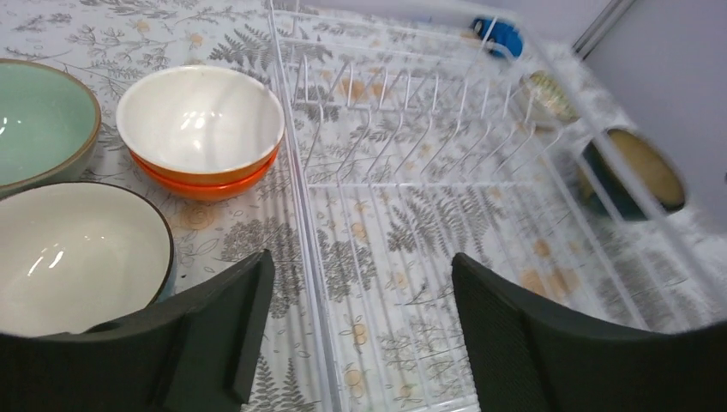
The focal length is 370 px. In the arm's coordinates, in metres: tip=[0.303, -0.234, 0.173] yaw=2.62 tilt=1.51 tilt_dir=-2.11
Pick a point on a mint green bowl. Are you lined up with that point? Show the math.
Mint green bowl: pixel (49, 105)
Spot straight below the gripper: (299, 357)
Offset right in the picture ~ -0.215 m
Offset up in the picture ~ 0.152 m
Picture right, in the arm's axes = (cos(yaw), sin(yaw)) = (cos(2.62), sin(2.62)) = (-0.867, 0.498)
Picture up, in the arm's axes = (-sin(yaw), cos(yaw)) = (-0.498, -0.867)
Move = offset right * picture right + offset up * picture up = -0.215 * (-0.867, 0.498) + 0.152 * (-0.498, -0.867) = (0.111, -0.239) m
Goal = tip + move = (0.303, -0.234) + (0.111, -0.239) = (0.414, -0.473) m
Length of the move = sqrt(0.111**2 + (-0.239)**2) = 0.264 m
Lined up (within 0.02 m)? 0.264 >= 0.02, so no
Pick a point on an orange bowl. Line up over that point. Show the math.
Orange bowl: pixel (198, 192)
Spot straight below the gripper: (299, 357)
Offset right in the picture ~ -0.092 m
Offset up in the picture ~ 0.095 m
Picture right, in the arm's axes = (cos(yaw), sin(yaw)) = (cos(2.62), sin(2.62)) = (-0.867, 0.498)
Picture up, in the arm's axes = (-sin(yaw), cos(yaw)) = (-0.498, -0.867)
Move = offset right * picture right + offset up * picture up = -0.092 * (-0.867, 0.498) + 0.095 * (-0.498, -0.867) = (0.032, -0.128) m
Goal = tip + move = (0.303, -0.234) + (0.032, -0.128) = (0.335, -0.362) m
Length of the move = sqrt(0.032**2 + (-0.128)**2) = 0.132 m
Lined up already (within 0.02 m)? 0.132 >= 0.02, so no
